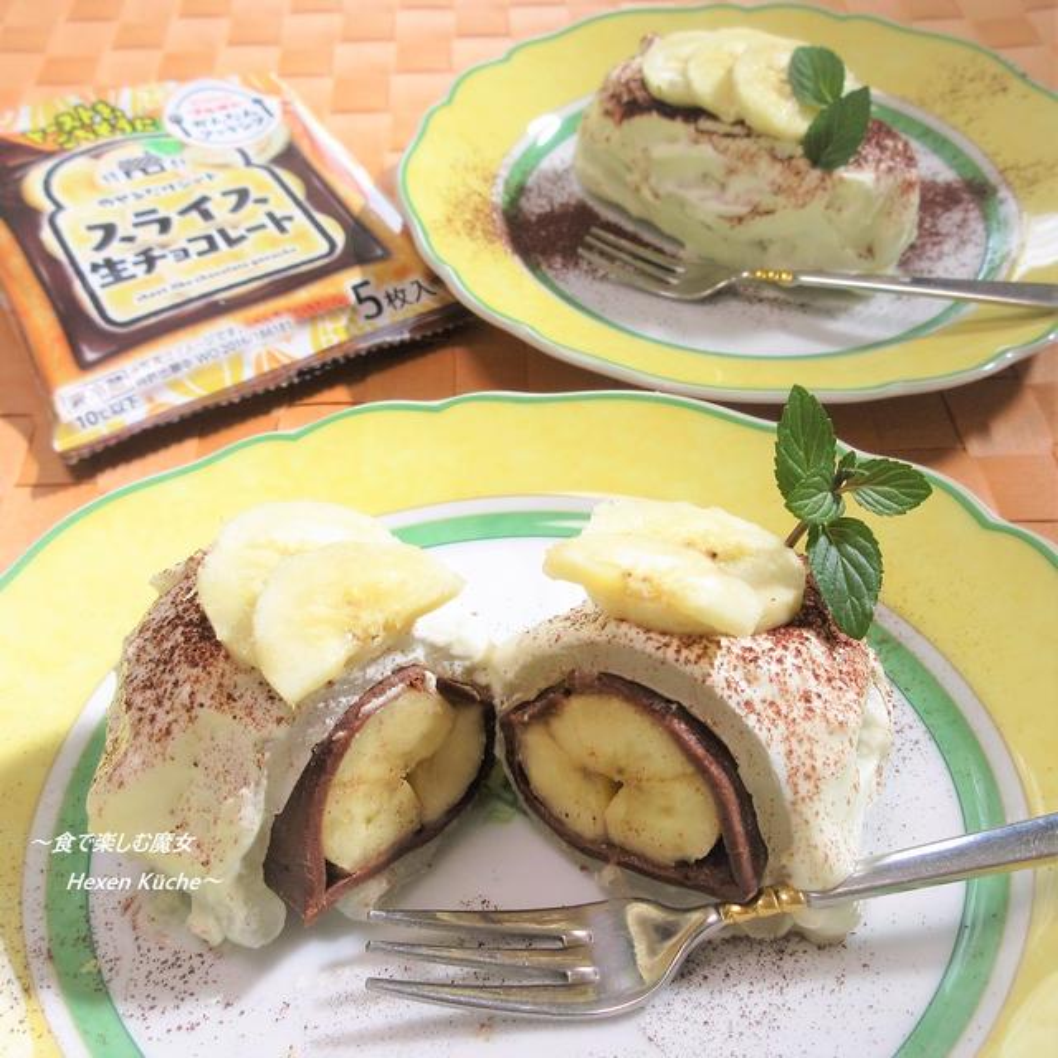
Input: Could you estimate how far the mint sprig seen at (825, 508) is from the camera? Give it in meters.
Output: 0.314
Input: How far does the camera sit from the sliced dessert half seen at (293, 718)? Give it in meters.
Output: 0.300
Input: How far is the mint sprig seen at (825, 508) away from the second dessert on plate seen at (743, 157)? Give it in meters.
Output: 0.174
